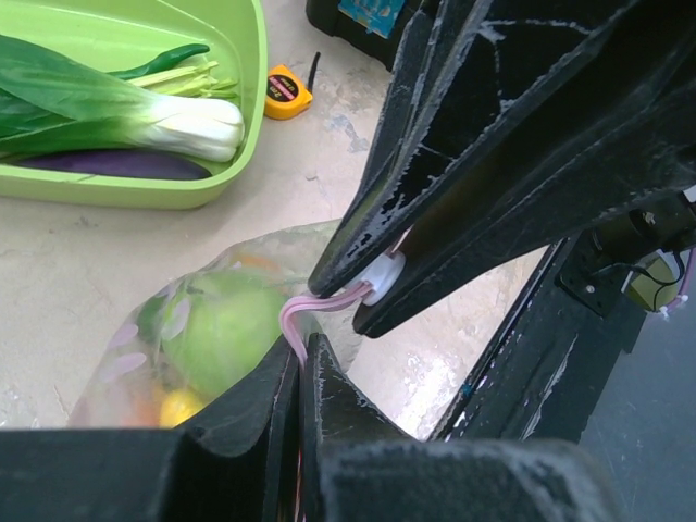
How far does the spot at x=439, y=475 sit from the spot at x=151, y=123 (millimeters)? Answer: Around 439 mm.
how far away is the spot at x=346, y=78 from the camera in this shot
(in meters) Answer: Around 0.582 m.
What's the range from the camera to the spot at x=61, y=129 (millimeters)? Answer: Around 363 mm.
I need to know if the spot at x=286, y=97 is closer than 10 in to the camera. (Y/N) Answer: N.
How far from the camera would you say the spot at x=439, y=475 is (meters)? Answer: Around 0.031 m.
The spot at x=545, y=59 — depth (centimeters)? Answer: Around 7.1 cm.
